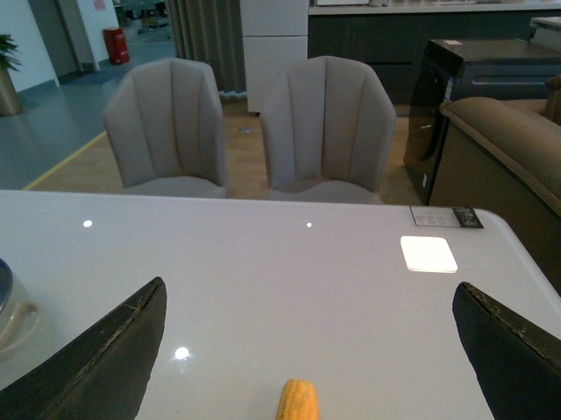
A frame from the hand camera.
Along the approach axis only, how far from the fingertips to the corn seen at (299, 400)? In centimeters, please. Approx. 13.7 centimeters.
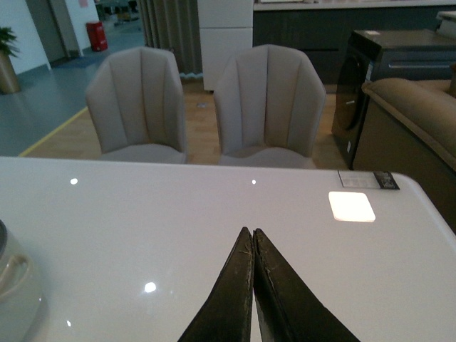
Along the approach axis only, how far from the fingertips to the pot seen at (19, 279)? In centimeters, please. Approx. 16.7 centimeters.
